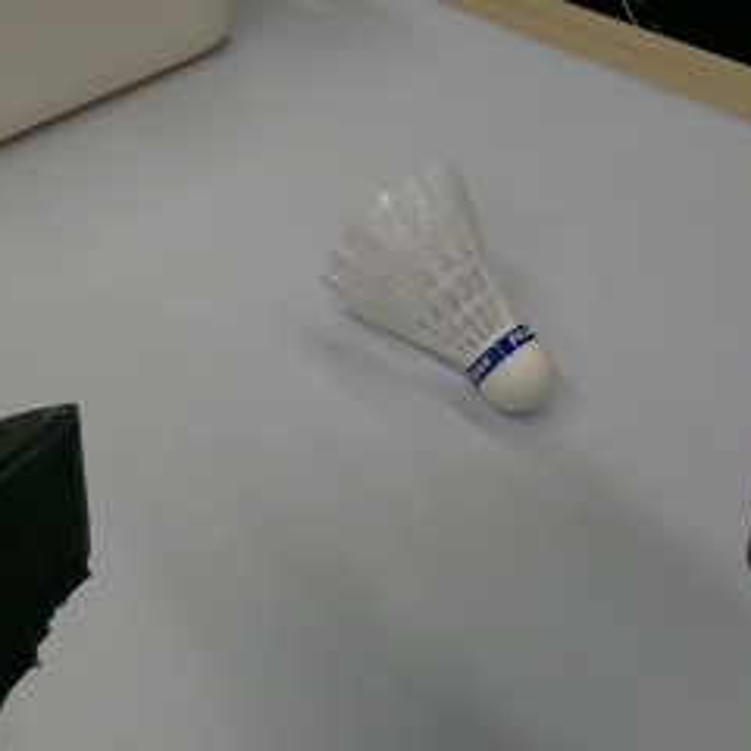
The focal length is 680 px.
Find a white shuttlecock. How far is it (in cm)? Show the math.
Location: (455, 289)
Edges: (372, 195), (473, 386)
Size in the image = sqrt((473 - 372)**2 + (386 - 195)**2) = 216 px
Actual size ~ 7.0 cm
Distance from the camera = focal length * actual size / size in the image = 680 * 7.0 / 216 = 22.0 cm
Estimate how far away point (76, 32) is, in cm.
32.4
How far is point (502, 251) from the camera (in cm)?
28.0
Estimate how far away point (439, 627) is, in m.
0.18
